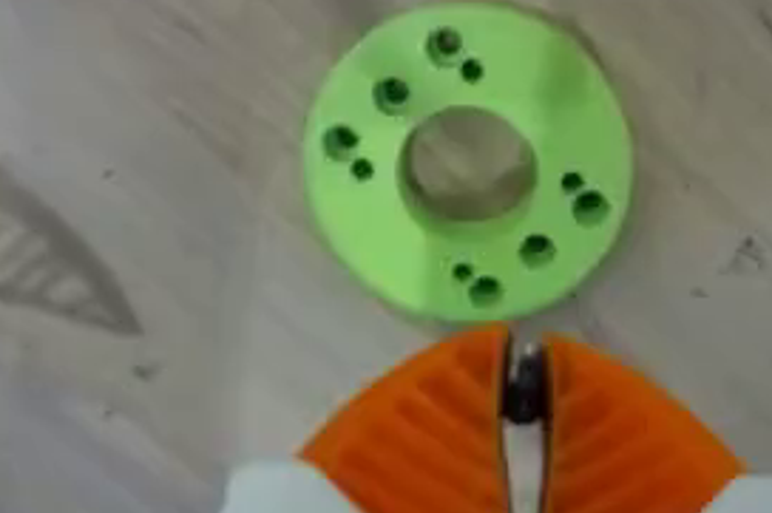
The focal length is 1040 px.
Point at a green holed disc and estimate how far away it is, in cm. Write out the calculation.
Position in the image: (458, 55)
Edges: (305, 161), (631, 161)
Span in pixels = 631 - 305 = 326 px
True span ≈ 8.8 cm
Distance = focal length · true span / span in pixels = 1040 · 8.8 / 326 = 28.1 cm
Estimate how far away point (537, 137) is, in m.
0.28
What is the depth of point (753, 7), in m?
0.28
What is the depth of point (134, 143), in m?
0.30
